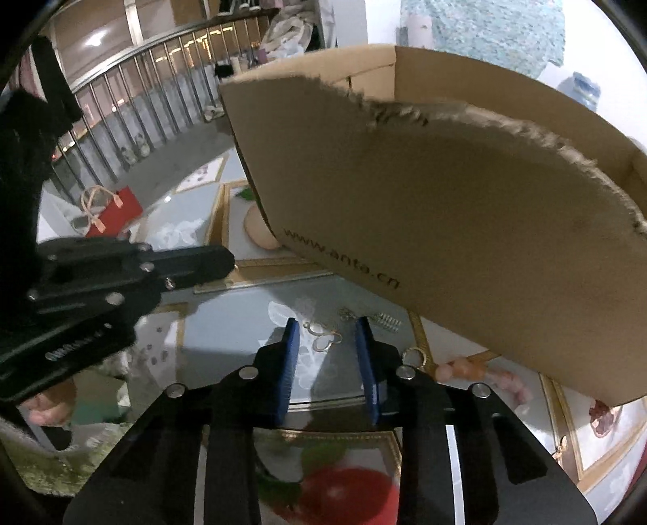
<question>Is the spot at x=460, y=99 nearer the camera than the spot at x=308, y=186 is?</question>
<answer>No</answer>
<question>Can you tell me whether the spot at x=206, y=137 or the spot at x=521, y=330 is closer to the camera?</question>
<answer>The spot at x=521, y=330</answer>
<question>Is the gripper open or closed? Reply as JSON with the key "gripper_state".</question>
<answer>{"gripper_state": "open"}</answer>
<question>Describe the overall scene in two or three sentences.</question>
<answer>A black gripper with two blue-tipped fingers reaches over a surface with gold-edged picture panels, where small pieces of jewellery are lying. A large brown piece of cardboard packaging takes up the upper right. In the background there is a curved metal railing with a red bag near it.</answer>
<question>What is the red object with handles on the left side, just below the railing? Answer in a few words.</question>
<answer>A red bag</answer>
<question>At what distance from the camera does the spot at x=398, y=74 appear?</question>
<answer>Approximately 200 mm</answer>
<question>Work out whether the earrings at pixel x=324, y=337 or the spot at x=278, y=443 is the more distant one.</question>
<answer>The earrings at pixel x=324, y=337</answer>
